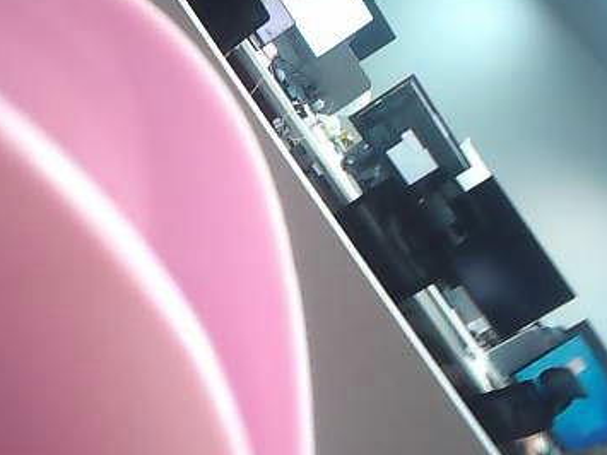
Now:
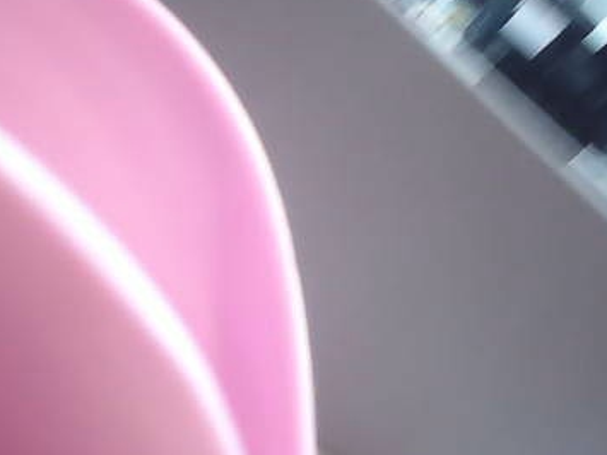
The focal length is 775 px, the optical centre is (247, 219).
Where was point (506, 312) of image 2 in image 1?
[330, 442]
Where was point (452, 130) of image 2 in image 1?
[312, 267]
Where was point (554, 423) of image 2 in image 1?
out of view
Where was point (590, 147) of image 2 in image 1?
[436, 285]
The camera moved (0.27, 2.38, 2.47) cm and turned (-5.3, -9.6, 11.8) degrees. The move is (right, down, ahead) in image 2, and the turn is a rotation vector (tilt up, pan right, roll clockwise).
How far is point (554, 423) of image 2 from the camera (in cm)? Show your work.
Same point in image 1: out of view, so can't triangulate
Depth by eye ~ 61.6 cm
